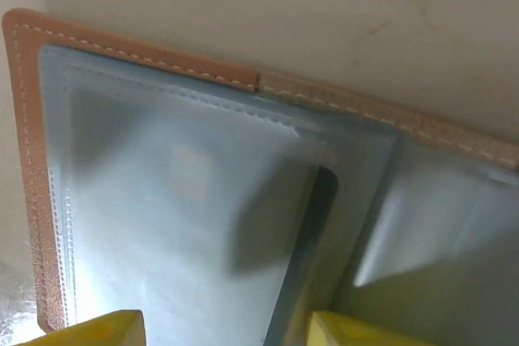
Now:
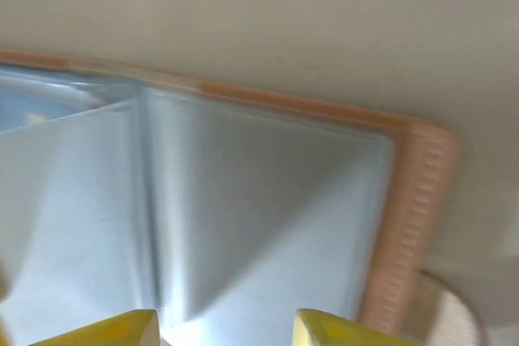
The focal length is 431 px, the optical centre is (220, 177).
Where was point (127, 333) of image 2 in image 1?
on the gripper
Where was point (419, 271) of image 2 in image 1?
out of view
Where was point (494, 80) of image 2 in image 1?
out of view
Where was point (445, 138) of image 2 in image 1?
out of view
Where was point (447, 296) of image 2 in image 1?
out of view
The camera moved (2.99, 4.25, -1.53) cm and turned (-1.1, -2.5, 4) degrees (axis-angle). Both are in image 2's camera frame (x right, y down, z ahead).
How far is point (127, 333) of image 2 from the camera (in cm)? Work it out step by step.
Match in image 1: it moves with the camera, so can't triangulate
Depth: about 7.8 cm
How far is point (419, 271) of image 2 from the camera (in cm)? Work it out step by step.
Match in image 1: out of view, so can't triangulate
Depth: about 10.1 cm
